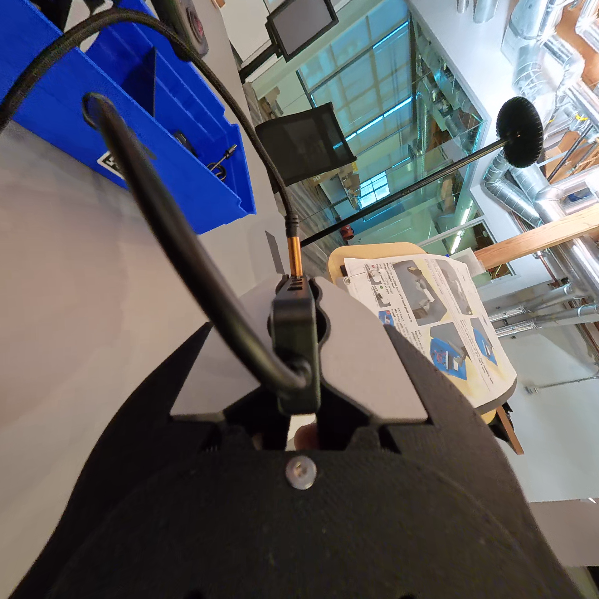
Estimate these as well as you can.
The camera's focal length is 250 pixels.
In this picture, how far from the camera is the black usb hub at x=293, y=324? Give it in meters.
The z-distance from the camera to the black usb hub at x=293, y=324 is 0.062 meters.
Could you estimate how far the grey table at x=81, y=291 is from the camera? Give it in meters.
The grey table at x=81, y=291 lies at roughly 0.221 meters from the camera.
Please report the distance between the lens and the wooden board at x=340, y=256. Give it in meters.
From the viewpoint of this photo, the wooden board at x=340, y=256 is 0.439 meters away.
Range to the point at x=203, y=238? Give it in meters.
The point at x=203, y=238 has a depth from the camera of 0.410 meters.
What's the spatial distance between the black usb hub at x=293, y=324 and the wooden board at x=340, y=256? Give it in meters.
The real-world distance between the black usb hub at x=293, y=324 and the wooden board at x=340, y=256 is approximately 0.393 meters.
What distance separates the blue bin at x=181, y=175 from the camera? Give it in meters.
The distance between the lens and the blue bin at x=181, y=175 is 0.292 meters.
How far apart are the blue bin at x=181, y=175 and the grey table at x=81, y=291 in real space, point to point? Give it in meters.
A straight line from the blue bin at x=181, y=175 to the grey table at x=81, y=291 would be 0.164 meters long.
The point at x=433, y=405 nearer to the lens than the point at x=541, y=469? Reply YES or NO.
YES
